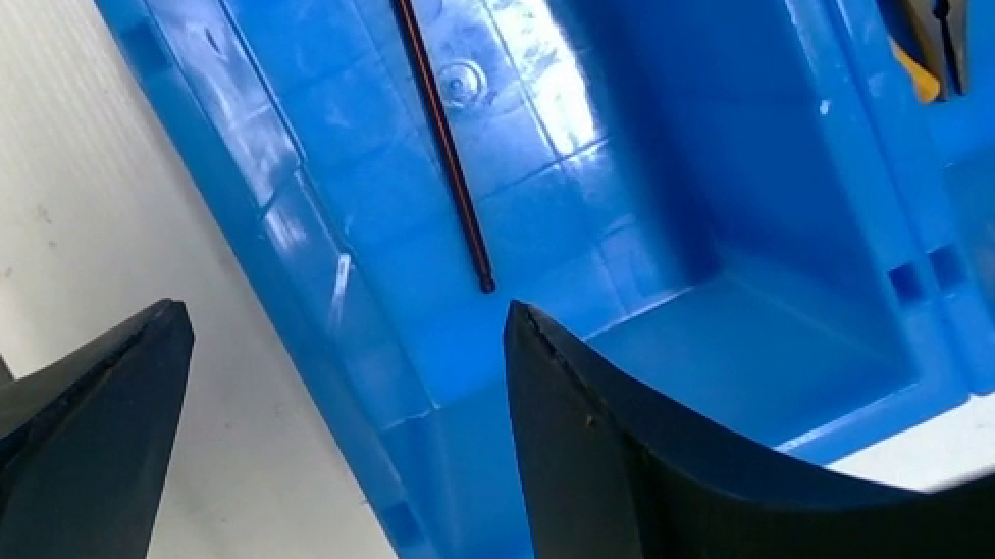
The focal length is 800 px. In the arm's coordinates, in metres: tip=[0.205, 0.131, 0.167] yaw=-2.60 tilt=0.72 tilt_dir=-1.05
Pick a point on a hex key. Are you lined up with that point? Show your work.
Hex key: at (429, 88)
Going straight down, the gripper lands at: (356, 208)
Error right in the picture ≈ 0.026 m
Error up in the picture ≈ 0.045 m
Picture right, in the arm's axes = (cos(yaw), sin(yaw)) = (cos(-2.60), sin(-2.60)) = (-0.857, -0.516)
Picture up, in the arm's axes = (-sin(yaw), cos(yaw)) = (0.516, -0.857)
Move = error right * picture right + error up * picture up = 0.026 * (-0.857, -0.516) + 0.045 * (0.516, -0.857) = (0.001, -0.052) m
Goal = tip + move = (0.205, 0.131) + (0.001, -0.052) = (0.206, 0.079) m
Length of the move = sqrt(0.001^2 + (-0.052)^2) = 0.052 m
Lined up (within 0.02 m)? 0.052 >= 0.02, so no
